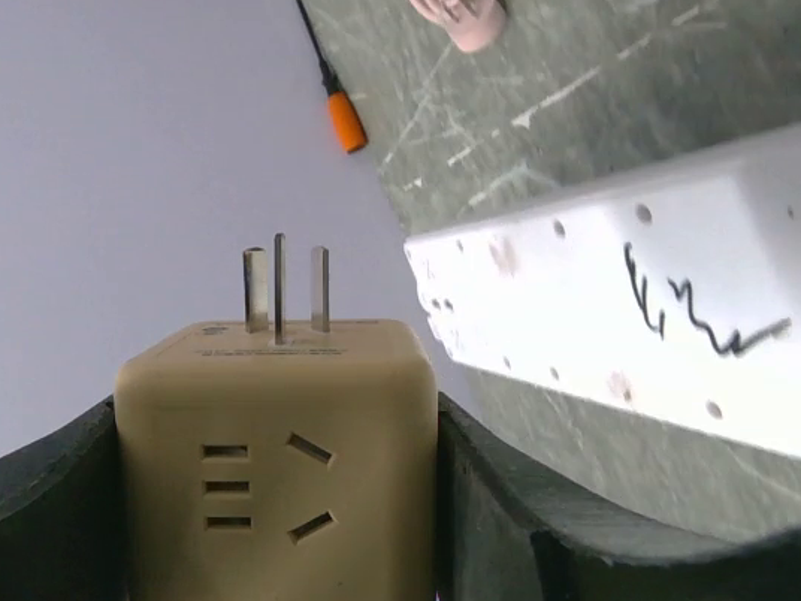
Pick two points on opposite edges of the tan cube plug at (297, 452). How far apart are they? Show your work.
Physical span ≈ 5.4 cm
Edge pixels: (123, 452), (435, 452)
Span in pixels = 435 - 123 = 312 px
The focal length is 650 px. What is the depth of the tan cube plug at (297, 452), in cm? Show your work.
Depth = focal length * physical span / span in pixels = 650 * 5.4 / 312 = 11.3 cm
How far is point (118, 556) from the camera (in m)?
0.115
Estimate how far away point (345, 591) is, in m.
0.112
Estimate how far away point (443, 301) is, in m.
0.352
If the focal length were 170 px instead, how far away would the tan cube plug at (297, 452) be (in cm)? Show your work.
Depth = focal length * physical span / span in pixels = 170 * 5.4 / 312 = 2.9 cm
